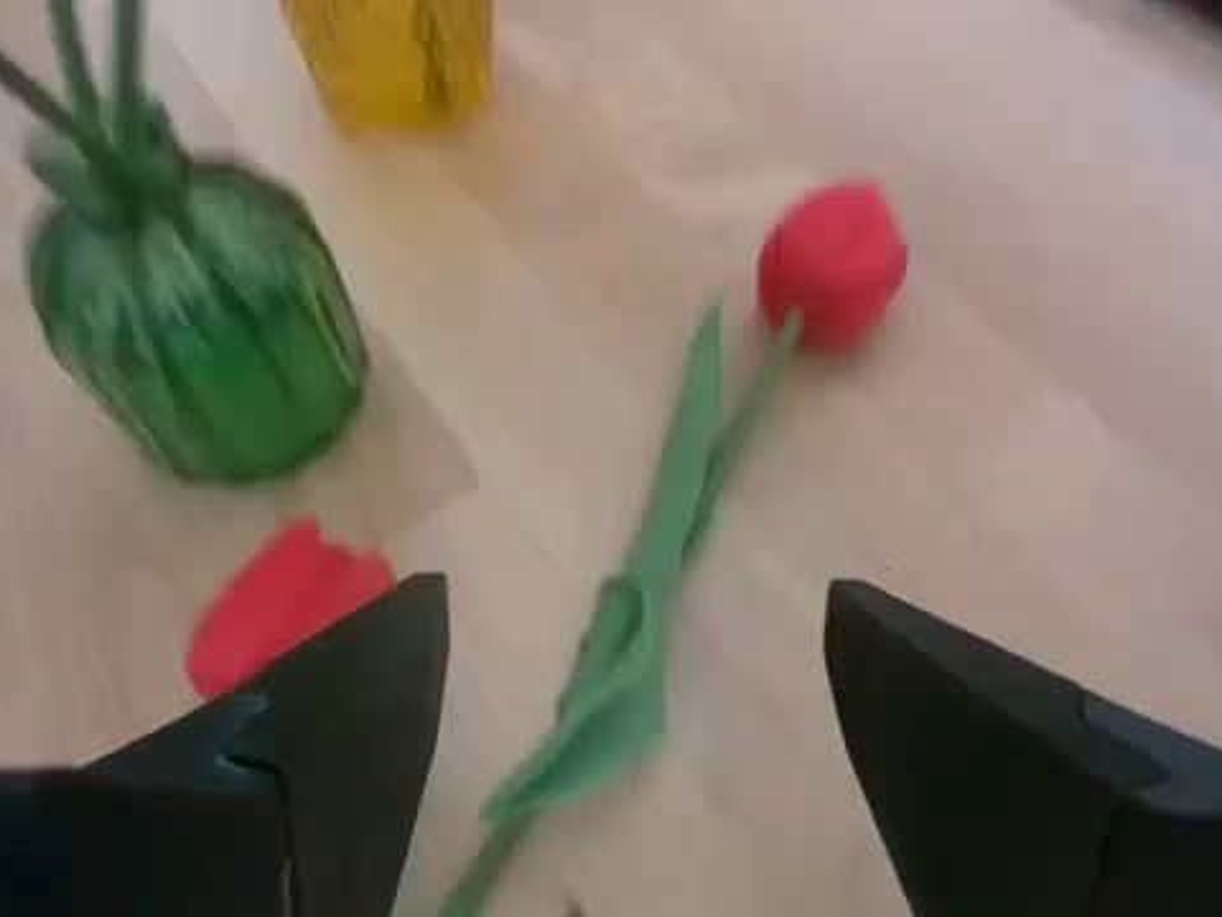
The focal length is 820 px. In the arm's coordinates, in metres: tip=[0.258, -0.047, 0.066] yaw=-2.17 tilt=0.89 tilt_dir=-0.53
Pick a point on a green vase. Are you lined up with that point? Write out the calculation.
Green vase: at (204, 304)
Going straight down, the gripper lands at: (643, 718)
Offset right in the picture ≈ -0.083 m
Offset up in the picture ≈ 0.068 m
Picture right, in the arm's axes = (cos(yaw), sin(yaw)) = (cos(-2.17), sin(-2.17)) = (-0.564, -0.826)
Picture up, in the arm's axes = (-sin(yaw), cos(yaw)) = (0.826, -0.564)
Move = offset right × picture right + offset up × picture up = -0.083 × (-0.564, -0.826) + 0.068 × (0.826, -0.564) = (0.103, 0.030) m
New position = tip + move = (0.258, -0.047) + (0.103, 0.030) = (0.361, -0.017) m
Distance to move = √(0.103² + 0.030²) = 0.107 m
Lined up (within 0.02 m)? 0.107 ≥ 0.02, so no
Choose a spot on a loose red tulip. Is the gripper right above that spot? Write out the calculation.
Loose red tulip: at (831, 261)
Going straight down, the gripper lands at: (643, 718)
Offset right in the picture ≈ 0.049 m
Offset up in the picture ≈ 0.102 m
Picture right, in the arm's axes = (cos(yaw), sin(yaw)) = (cos(-2.17), sin(-2.17)) = (-0.564, -0.826)
Picture up, in the arm's axes = (-sin(yaw), cos(yaw)) = (0.826, -0.564)
Move = offset right × picture right + offset up × picture up = 0.049 × (-0.564, -0.826) + 0.102 × (0.826, -0.564) = (0.057, -0.098) m
New position = tip + move = (0.258, -0.047) + (0.057, -0.098) = (0.315, -0.145) m
Distance to move = √(0.057² + (-0.098)²) = 0.113 m
Lined up (within 0.02 m)? 0.113 ≥ 0.02, so no
